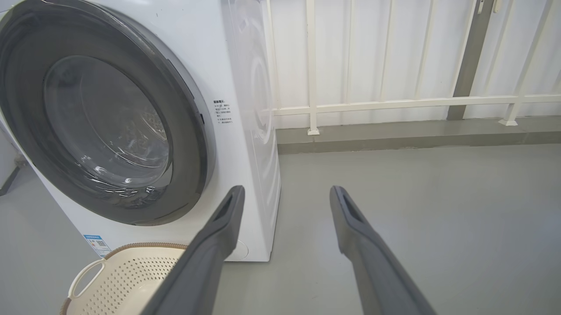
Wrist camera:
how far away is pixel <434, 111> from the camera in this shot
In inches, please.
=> Depth: 48.4 in.
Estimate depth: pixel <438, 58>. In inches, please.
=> About 41.5 in from the camera.
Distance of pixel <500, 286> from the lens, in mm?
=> 470 mm.
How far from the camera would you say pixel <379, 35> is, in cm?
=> It's roughly 101.7 cm from the lens.
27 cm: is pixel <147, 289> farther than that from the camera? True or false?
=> true
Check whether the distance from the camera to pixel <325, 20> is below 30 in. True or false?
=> false
